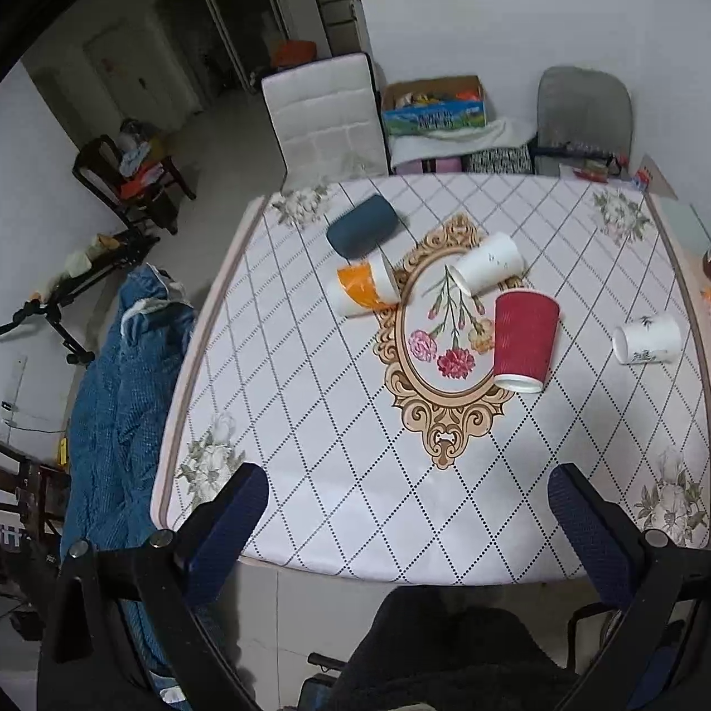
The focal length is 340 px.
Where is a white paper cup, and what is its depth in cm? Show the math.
Pixel: (494, 261)
Edge pixels: (476, 247), (496, 283)
Span in pixels = sqrt((496 - 476)^2 + (283 - 247)^2) = 41 px
Actual span ≈ 5.8 cm
Depth = focal length * actual span / span in pixels = 340 * 5.8 / 41 = 48.1 cm
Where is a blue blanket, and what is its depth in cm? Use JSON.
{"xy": [123, 402], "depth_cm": 78.3}
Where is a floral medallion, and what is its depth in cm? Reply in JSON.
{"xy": [436, 339], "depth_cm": 47.7}
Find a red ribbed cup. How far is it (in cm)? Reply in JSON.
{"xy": [526, 314], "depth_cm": 39.1}
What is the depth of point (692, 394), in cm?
39.0
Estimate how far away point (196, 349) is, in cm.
52.7
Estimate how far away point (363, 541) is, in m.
0.382
